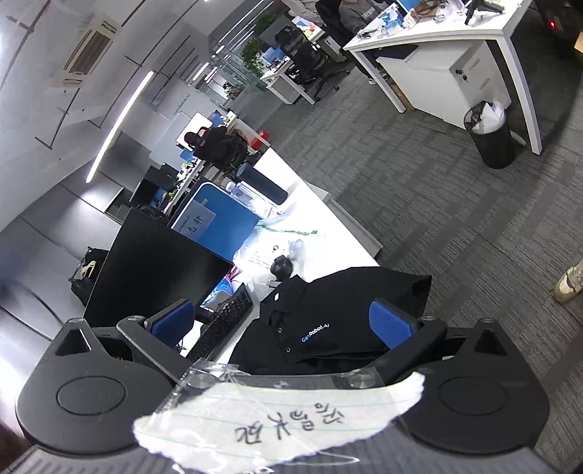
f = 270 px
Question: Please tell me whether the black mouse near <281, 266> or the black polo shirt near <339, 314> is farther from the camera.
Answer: the black mouse

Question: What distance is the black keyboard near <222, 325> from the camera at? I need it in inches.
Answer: 33 in

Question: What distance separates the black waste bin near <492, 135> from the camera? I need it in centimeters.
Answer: 91 cm

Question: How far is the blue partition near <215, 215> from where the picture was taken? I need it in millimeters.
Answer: 903 mm

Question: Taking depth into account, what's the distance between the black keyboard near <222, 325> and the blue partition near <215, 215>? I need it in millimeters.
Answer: 366 mm

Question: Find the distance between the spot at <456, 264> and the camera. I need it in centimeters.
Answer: 106 cm

